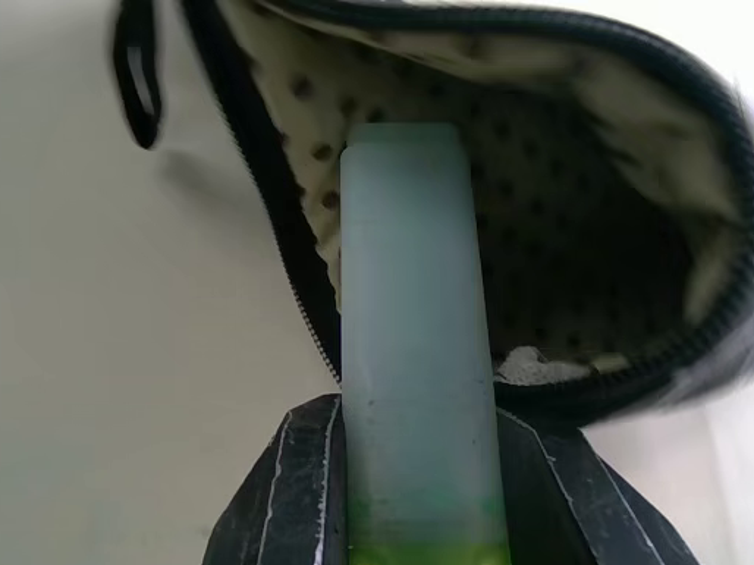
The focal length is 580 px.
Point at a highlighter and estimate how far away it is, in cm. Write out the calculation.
Location: (414, 367)
Opposite edges: (344, 416), (495, 412)
Apparent size = √((495 − 344)² + (416 − 412)²) = 151 px
Physical size ≈ 2.2 cm
Distance from the camera = focal length × physical size / apparent size = 580 × 2.2 / 151 = 8.5 cm
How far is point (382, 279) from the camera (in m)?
0.09
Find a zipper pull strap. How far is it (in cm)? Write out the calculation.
Location: (131, 72)
Opposite edges: (116, 76), (157, 73)
Apparent size = √((157 − 116)² + (76 − 73)²) = 41 px
Physical size ≈ 1.1 cm
Distance from the camera = focal length × physical size / apparent size = 580 × 1.1 / 41 = 15.6 cm
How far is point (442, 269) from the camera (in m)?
0.09
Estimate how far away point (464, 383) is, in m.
0.09
